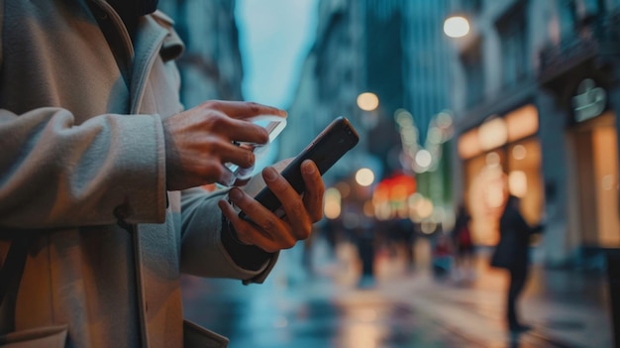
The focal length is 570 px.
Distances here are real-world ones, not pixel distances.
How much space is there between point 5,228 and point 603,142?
1882cm

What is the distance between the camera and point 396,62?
220ft

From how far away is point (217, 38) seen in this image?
5150cm

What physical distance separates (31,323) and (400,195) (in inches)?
1391

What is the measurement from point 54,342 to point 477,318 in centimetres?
908

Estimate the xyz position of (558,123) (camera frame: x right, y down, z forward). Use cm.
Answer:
(811, -165, 1848)

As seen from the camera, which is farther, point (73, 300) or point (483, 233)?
point (483, 233)

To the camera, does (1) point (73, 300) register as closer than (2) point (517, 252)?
Yes

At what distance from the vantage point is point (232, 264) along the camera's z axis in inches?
57.7

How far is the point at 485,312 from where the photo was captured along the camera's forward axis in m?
9.86

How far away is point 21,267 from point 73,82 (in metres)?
0.39

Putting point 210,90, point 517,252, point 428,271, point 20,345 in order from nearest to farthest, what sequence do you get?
1. point 20,345
2. point 517,252
3. point 428,271
4. point 210,90

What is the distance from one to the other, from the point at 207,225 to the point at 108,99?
0.44m

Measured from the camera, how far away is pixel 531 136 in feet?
67.9

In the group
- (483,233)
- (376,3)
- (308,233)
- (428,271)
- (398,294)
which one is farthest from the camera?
(376,3)

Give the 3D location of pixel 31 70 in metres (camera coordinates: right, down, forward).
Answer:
(-0.55, -0.20, 1.12)

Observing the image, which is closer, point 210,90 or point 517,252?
point 517,252

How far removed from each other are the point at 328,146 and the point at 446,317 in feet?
28.7

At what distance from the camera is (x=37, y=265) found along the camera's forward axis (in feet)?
3.58

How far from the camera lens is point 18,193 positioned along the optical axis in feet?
3.20

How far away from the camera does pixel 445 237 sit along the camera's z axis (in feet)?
53.0

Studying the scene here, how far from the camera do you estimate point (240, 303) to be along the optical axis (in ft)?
37.3

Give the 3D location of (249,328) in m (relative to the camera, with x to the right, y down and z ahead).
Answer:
(-0.93, 2.36, 8.62)
